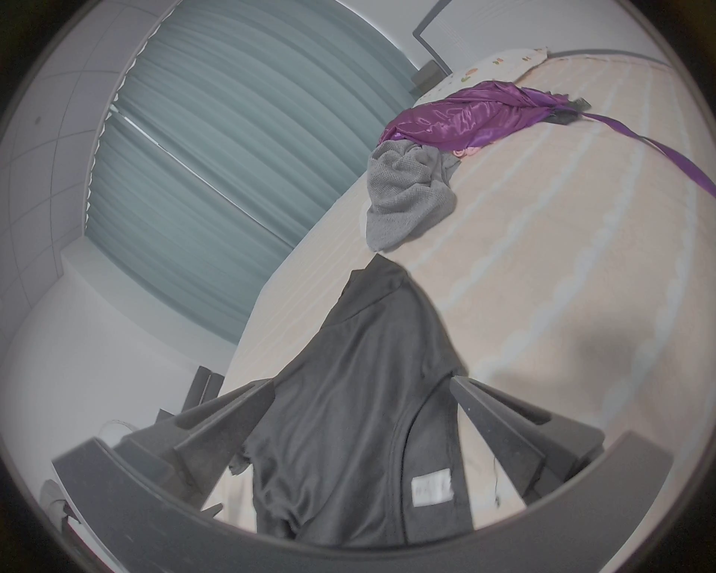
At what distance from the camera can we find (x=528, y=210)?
151 mm

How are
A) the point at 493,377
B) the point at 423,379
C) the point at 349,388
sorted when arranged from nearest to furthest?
the point at 493,377
the point at 423,379
the point at 349,388

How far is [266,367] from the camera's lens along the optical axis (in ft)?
1.424

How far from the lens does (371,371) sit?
7.46 inches

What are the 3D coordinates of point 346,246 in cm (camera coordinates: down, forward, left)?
(-10.1, 47.6, 2.6)

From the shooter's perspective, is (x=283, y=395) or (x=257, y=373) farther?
(x=257, y=373)

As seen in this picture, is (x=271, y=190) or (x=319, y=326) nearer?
(x=319, y=326)

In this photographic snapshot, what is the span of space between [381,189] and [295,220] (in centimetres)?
137.2

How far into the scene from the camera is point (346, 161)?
126.8 cm

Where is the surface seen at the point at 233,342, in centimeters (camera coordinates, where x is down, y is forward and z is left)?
(73.2, 223.4, 163.5)

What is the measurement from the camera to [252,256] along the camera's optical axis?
1601 millimetres

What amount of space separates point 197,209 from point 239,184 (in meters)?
0.464

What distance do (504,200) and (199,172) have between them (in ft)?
6.169

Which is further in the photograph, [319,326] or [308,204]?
[308,204]

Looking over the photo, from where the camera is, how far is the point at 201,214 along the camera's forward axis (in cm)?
130.6

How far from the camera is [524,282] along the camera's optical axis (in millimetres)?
127

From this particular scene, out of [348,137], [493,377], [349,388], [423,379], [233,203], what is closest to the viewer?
[493,377]

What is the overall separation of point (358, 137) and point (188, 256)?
6.092ft

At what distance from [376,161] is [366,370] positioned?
11.79 inches

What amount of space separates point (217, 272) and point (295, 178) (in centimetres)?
118.6

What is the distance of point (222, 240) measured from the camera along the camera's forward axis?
1.473m

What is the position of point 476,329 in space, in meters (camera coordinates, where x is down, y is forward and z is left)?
(0.035, 0.142, -0.098)

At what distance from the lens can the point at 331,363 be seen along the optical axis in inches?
9.51
